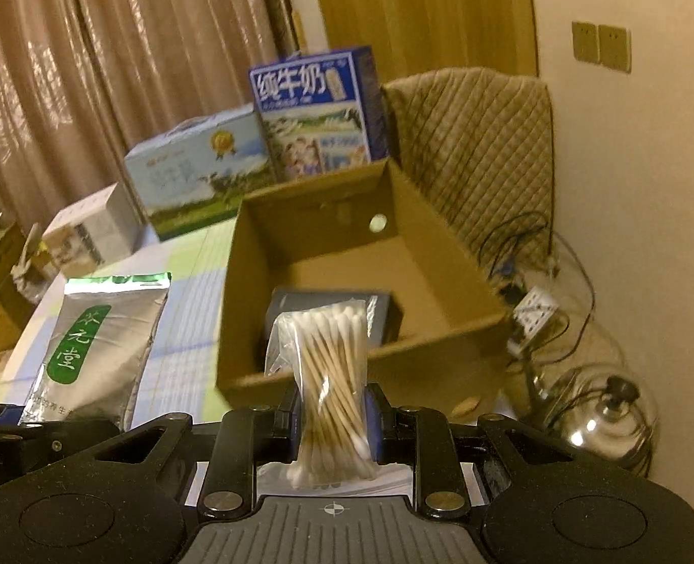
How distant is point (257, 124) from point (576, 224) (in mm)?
746

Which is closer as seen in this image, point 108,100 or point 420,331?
point 420,331

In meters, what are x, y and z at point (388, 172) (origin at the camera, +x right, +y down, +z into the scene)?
(0.058, -0.150, 0.504)

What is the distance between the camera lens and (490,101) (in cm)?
72.0

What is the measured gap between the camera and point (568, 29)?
56.4 cm

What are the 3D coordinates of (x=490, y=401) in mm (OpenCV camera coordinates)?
(126, 102, 302)

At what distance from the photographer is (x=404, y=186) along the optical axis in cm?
45.6

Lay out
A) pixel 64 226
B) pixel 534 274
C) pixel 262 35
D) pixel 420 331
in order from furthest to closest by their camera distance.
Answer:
pixel 262 35 → pixel 534 274 → pixel 64 226 → pixel 420 331

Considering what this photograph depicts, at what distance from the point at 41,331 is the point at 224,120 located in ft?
1.78

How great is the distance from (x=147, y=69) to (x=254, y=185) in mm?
1063

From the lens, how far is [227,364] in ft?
0.89

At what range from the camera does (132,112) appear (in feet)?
4.23

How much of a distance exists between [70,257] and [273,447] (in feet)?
2.64

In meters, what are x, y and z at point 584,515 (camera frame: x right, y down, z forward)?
(0.041, 0.038, 0.045)

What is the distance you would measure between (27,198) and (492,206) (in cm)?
197.9

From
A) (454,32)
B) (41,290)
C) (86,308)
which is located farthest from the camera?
(41,290)

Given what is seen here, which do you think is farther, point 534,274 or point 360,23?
point 534,274

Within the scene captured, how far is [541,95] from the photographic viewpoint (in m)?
0.72

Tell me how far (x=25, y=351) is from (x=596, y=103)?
48.57 inches

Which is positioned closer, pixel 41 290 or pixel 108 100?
pixel 41 290

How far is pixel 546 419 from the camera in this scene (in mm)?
481

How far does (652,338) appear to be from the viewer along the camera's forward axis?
1.915 ft

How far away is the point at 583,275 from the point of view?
0.81 meters
